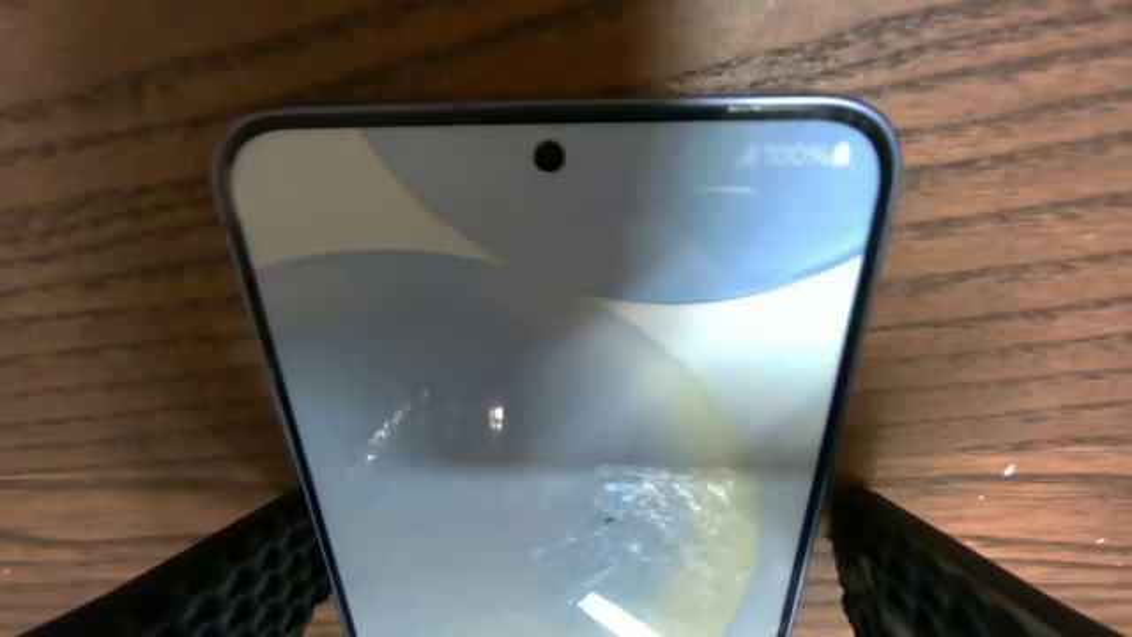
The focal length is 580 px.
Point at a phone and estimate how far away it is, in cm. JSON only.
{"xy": [559, 280], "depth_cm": 7.2}
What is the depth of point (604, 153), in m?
0.07
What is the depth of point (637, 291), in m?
0.07
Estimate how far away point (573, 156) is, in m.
0.07
